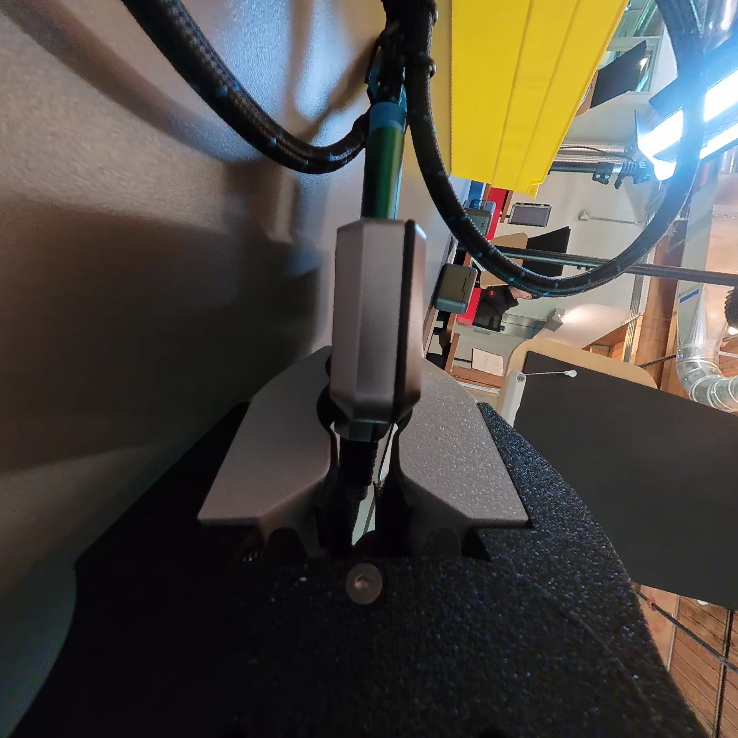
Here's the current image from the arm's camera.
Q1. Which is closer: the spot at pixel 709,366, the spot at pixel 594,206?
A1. The spot at pixel 709,366.

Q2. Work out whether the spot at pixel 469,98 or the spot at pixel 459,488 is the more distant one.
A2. The spot at pixel 469,98.

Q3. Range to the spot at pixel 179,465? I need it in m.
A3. 0.07m.

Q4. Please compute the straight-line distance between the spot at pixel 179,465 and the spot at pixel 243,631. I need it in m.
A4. 0.04m.

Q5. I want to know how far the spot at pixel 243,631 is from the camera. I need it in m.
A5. 0.04m.

